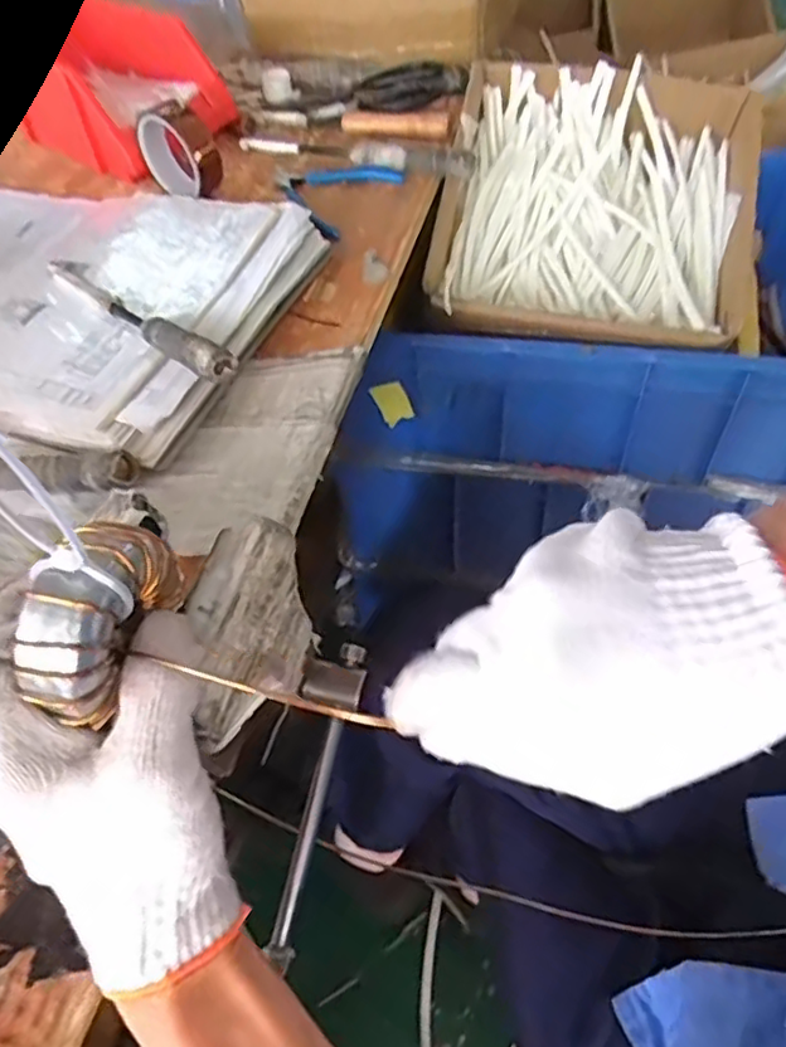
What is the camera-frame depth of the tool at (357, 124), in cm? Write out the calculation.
Edge pixels: (268, 123), (454, 123)
Physical size across the view ≈ 21.0 cm
Size in the image = 454 − 268 = 186 px
Focal length ≈ 740 px
Distance = focal length × physical size / size in the image = 740 × 21.0 / 186 = 83.5 cm
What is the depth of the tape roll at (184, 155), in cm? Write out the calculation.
Edge pixels: (162, 105), (208, 197)
Physical size across the view ≈ 10.4 cm
Size in the image = √((208 − 162)² + (197 − 105)²) = 103 px
Distance = focal length × physical size / size in the image = 740 × 10.4 / 103 = 74.7 cm
